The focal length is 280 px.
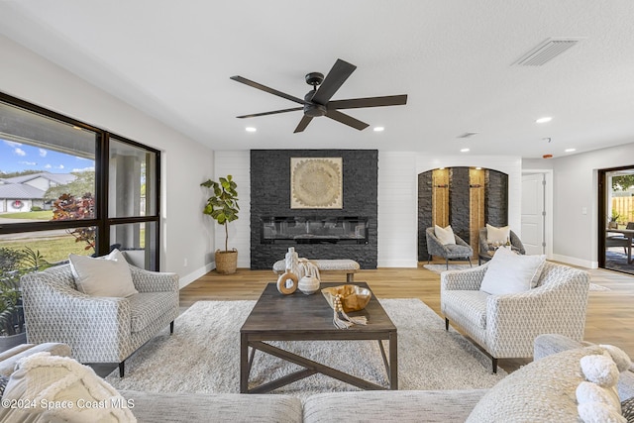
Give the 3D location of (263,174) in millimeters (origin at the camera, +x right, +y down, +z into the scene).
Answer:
(-1063, -722, 5582)

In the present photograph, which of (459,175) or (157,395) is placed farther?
(459,175)

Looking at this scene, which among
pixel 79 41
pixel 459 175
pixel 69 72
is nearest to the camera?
pixel 79 41

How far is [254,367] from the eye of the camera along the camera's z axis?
2.13 metres

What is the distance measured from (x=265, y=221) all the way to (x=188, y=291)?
198 centimetres

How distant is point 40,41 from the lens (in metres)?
1.99

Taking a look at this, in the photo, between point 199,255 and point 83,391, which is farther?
point 199,255

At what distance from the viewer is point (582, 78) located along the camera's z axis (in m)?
2.51

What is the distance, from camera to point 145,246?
12.3 feet

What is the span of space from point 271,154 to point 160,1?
3.98m

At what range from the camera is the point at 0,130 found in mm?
2053

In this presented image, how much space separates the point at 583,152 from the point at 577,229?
1.59 metres

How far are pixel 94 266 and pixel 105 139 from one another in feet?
4.85

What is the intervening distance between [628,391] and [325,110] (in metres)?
2.23

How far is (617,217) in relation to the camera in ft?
18.1

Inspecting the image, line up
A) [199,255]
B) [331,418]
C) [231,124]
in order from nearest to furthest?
[331,418] < [231,124] < [199,255]

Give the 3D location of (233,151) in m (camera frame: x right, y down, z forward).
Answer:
(-1.68, -1.21, 5.70)

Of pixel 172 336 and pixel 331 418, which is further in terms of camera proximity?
pixel 172 336

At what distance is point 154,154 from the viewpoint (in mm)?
3930

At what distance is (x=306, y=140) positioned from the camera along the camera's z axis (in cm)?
481

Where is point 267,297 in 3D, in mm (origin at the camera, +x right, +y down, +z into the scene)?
(-416, 731, 2404)

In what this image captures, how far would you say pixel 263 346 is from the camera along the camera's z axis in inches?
72.9

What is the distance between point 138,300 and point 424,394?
7.50 ft
